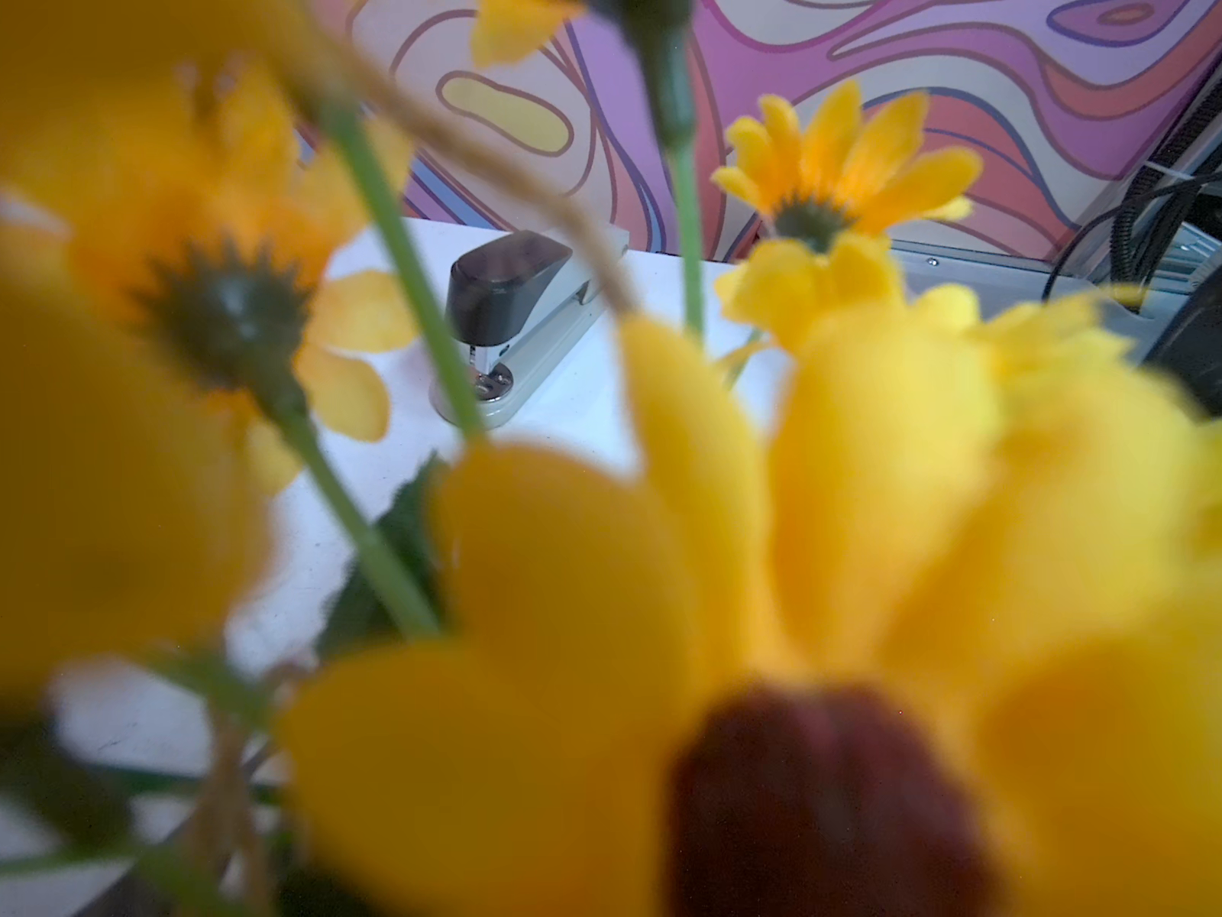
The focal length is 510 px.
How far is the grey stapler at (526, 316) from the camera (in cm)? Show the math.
Real size ≈ 6.2 cm
Edge pixels: (499, 238), (547, 375)
Size in the image = √((547 - 499)² + (375 - 238)²) = 145 px
Depth = focal length × real size / size in the image = 510 × 6.2 / 145 = 21.8 cm
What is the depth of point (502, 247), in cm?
20.6
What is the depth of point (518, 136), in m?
0.369
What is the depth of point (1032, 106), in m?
0.373
